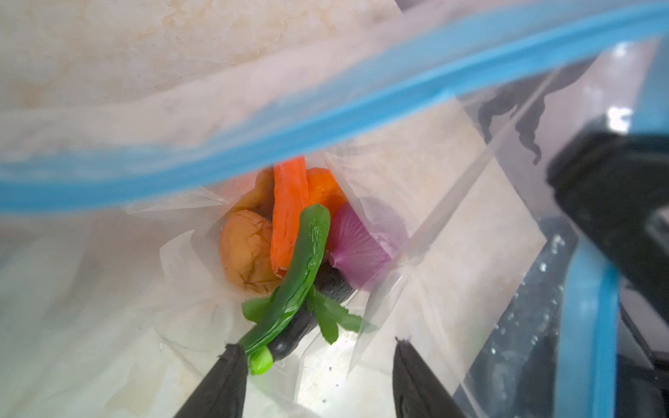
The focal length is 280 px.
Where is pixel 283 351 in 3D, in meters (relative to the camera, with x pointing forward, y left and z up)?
(0.185, 0.034, -0.086)

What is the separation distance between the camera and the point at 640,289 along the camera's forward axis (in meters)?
0.067

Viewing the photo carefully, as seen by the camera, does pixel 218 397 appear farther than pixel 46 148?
No

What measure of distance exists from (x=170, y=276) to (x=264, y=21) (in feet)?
1.009

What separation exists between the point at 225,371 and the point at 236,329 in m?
0.195

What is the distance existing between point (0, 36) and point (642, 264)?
41.7 centimetres

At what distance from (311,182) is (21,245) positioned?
0.227 metres

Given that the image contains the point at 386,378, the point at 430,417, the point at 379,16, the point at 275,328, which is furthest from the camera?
the point at 379,16

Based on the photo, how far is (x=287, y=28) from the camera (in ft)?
1.201

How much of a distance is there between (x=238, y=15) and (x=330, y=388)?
407 millimetres

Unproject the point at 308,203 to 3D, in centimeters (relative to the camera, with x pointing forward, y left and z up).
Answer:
(23.7, 2.2, 0.5)

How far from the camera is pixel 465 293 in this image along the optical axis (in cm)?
38.8

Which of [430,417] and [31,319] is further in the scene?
[31,319]

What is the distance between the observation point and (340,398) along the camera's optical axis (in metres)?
0.281

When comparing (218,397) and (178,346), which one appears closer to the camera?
(218,397)

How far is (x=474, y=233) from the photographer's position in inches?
16.77

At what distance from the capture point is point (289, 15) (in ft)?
1.228

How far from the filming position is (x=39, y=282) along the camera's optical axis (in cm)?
19.9

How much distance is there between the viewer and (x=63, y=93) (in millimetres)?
234

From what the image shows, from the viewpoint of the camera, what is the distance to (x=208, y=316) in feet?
0.806

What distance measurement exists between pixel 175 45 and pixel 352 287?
0.979 ft

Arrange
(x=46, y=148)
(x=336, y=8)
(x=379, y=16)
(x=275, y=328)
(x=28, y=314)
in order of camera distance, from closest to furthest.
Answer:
(x=275, y=328) < (x=28, y=314) < (x=46, y=148) < (x=336, y=8) < (x=379, y=16)

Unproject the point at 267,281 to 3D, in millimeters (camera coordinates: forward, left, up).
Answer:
(211, 51, -51)
